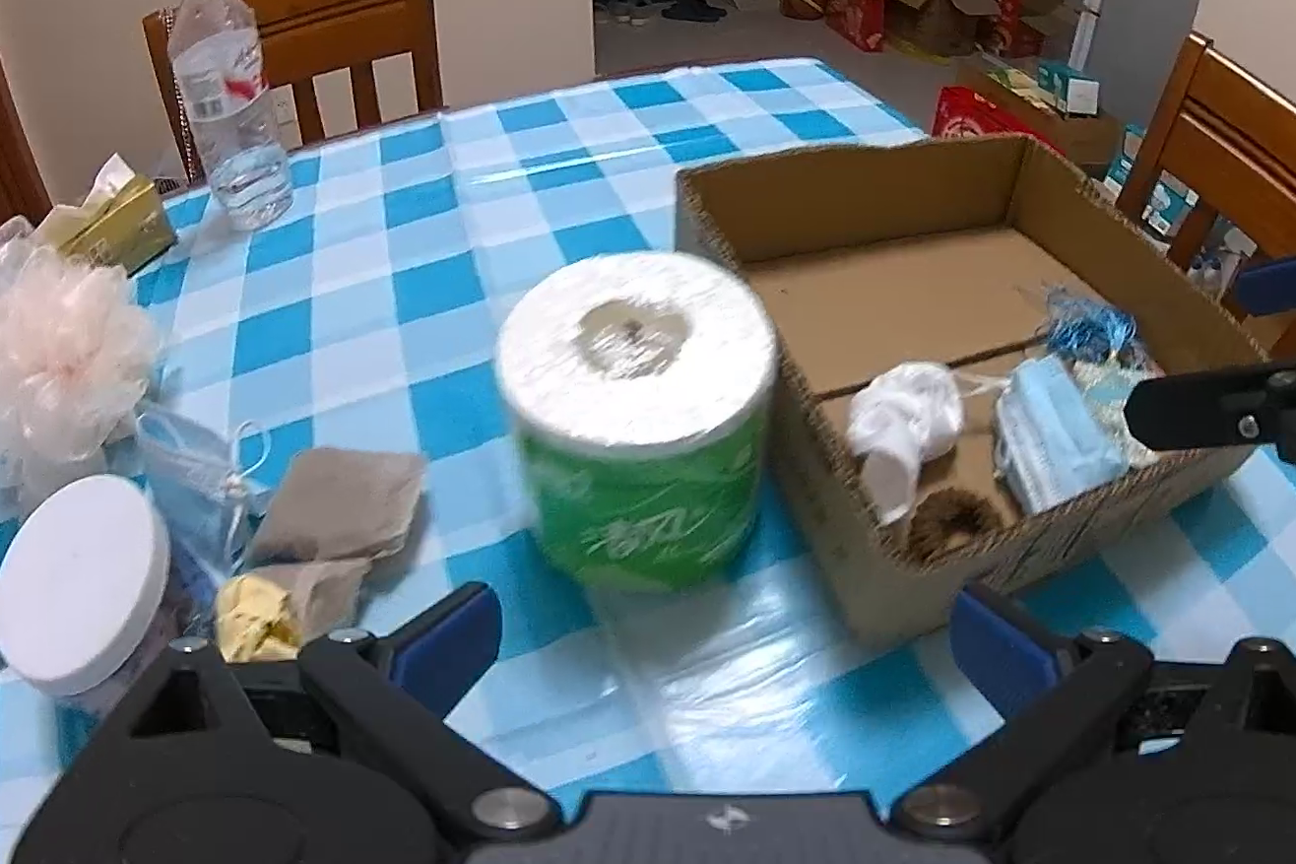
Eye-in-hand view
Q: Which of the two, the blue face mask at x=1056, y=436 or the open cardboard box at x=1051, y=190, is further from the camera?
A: Farther: the open cardboard box
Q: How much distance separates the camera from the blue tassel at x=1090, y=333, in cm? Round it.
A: It's 38 cm away.
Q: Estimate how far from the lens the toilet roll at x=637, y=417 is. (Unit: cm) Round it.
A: About 23 cm from the camera.
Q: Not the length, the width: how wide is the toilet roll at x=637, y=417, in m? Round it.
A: Roughly 0.08 m.
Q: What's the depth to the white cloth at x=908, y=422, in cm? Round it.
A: I'd estimate 31 cm.
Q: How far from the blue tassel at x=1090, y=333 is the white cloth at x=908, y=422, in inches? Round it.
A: That's roughly 6 in.
